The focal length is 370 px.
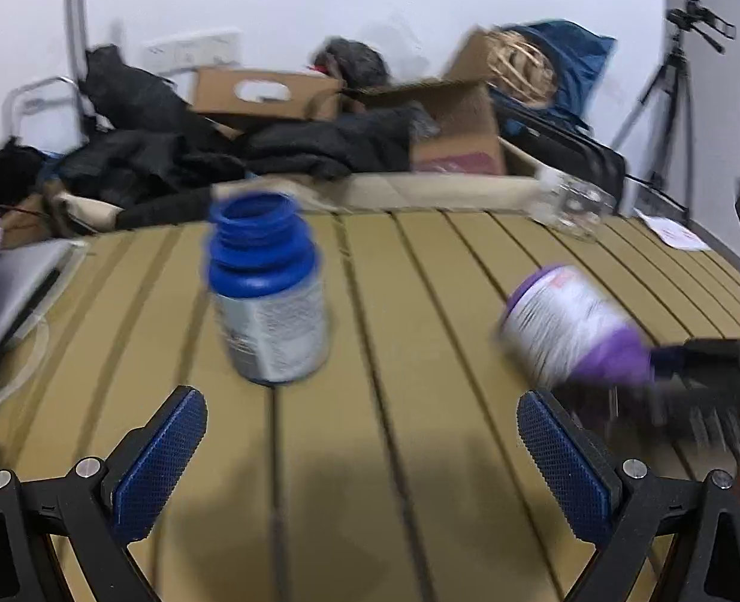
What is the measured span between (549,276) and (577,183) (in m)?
0.24

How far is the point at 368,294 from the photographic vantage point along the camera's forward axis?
27.7 cm

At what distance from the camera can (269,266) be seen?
0.558 ft

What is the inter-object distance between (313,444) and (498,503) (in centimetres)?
9.6

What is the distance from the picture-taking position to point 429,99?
1.694 feet

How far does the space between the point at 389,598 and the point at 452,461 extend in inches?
2.98

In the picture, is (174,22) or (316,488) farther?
(174,22)

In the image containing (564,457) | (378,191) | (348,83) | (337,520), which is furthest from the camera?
(348,83)

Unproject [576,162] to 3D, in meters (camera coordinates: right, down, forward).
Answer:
(0.314, -0.205, 0.466)

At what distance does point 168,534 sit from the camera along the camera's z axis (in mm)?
125

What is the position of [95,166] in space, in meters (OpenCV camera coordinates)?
(-0.401, -0.193, 0.403)

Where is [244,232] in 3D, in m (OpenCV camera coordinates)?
(-0.059, -0.032, 0.163)

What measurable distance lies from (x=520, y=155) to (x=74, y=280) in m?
0.68

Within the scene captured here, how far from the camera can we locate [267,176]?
1.338 ft

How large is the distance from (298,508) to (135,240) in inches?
12.38

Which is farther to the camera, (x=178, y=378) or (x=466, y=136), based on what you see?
(x=466, y=136)

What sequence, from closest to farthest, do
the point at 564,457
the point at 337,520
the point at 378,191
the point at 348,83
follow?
the point at 564,457
the point at 337,520
the point at 378,191
the point at 348,83

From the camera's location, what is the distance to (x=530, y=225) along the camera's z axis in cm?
39.6

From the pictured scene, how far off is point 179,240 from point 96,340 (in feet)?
0.49

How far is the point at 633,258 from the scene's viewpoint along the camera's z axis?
345 mm

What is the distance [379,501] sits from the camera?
153 millimetres

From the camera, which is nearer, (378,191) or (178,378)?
(178,378)

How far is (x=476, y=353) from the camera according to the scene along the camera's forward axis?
9.07 inches
